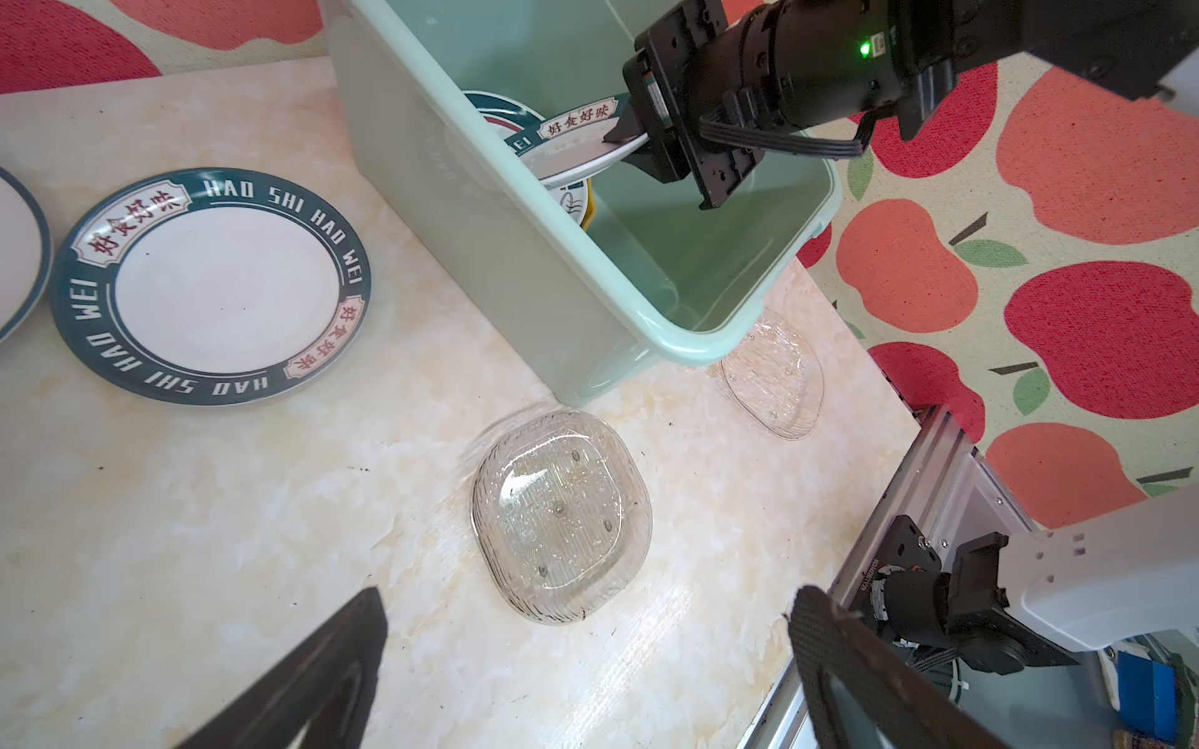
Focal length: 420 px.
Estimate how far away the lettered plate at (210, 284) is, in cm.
31.5
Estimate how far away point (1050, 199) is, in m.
0.45
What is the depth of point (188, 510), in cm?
26.7
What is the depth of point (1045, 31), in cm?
13.8
